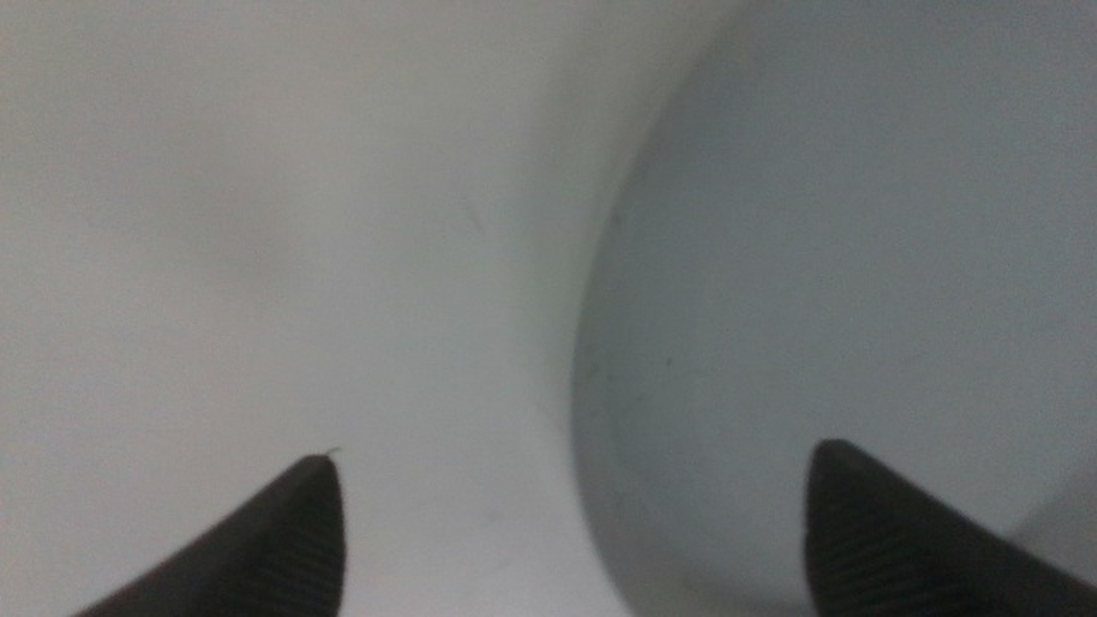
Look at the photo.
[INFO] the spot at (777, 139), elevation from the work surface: 0.0 centimetres
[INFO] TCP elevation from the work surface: 5.6 centimetres
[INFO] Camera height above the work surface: 15.5 centimetres
